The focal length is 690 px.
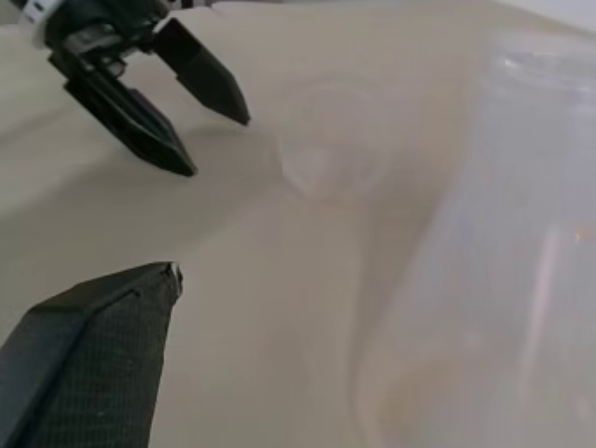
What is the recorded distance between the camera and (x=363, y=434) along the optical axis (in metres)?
0.214

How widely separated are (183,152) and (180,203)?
40mm

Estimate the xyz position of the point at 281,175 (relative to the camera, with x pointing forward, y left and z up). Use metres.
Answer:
(0.369, 0.008, 0.026)

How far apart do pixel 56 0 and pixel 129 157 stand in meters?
0.083

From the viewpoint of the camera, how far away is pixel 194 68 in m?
0.402

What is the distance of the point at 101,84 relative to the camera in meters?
0.358

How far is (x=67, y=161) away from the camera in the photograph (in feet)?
1.233

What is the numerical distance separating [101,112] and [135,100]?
0.059 feet

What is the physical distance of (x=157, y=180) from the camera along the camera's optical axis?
360 millimetres

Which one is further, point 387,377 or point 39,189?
point 39,189

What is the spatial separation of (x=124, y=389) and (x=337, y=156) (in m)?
0.315

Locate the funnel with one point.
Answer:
(330, 145)

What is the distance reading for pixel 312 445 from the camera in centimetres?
21.0

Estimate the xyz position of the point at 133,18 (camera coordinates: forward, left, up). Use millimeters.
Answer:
(353, 80, 101)

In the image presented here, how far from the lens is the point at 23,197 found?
344 millimetres

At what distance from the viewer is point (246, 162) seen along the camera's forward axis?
379 mm
